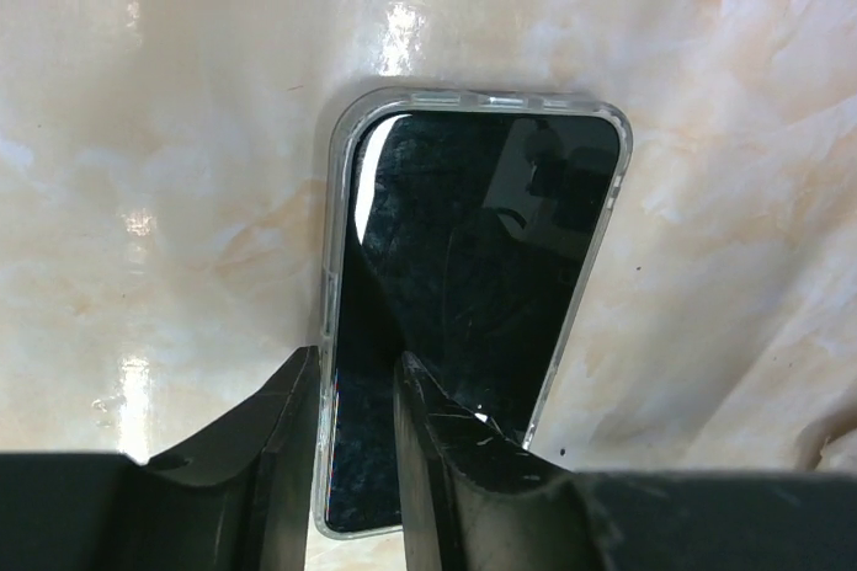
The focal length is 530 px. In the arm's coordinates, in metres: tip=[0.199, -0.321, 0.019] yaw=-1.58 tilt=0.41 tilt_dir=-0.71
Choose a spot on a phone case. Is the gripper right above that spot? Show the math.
Phone case: at (384, 101)
Going straight down, the gripper lands at: (352, 364)
Error right in the image ≈ 0.008 m
Error up in the image ≈ 0.069 m
Image right, in the arm's axes = (cos(yaw), sin(yaw)) = (cos(-1.58), sin(-1.58)) = (-0.009, -1.000)
Image up, in the arm's axes = (-sin(yaw), cos(yaw)) = (1.000, -0.009)
Move = error right × image right + error up × image up = 0.008 × (-0.009, -1.000) + 0.069 × (1.000, -0.009) = (0.069, -0.009) m
New position = tip + move = (0.199, -0.321) + (0.069, -0.009) = (0.268, -0.330) m
Distance to move = √(0.069² + (-0.009)²) = 0.070 m
Lined up (within 0.02 m)? 0.070 ≥ 0.02, so no
